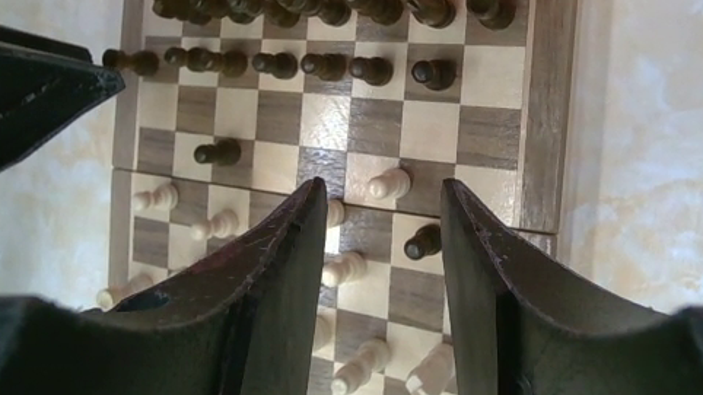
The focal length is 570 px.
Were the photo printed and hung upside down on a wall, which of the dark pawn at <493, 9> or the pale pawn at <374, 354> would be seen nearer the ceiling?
the pale pawn
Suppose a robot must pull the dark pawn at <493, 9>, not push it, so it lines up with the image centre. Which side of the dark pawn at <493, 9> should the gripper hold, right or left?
left
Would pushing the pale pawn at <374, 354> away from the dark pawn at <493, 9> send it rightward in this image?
no
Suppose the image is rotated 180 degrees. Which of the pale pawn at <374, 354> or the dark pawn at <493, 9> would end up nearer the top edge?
the pale pawn
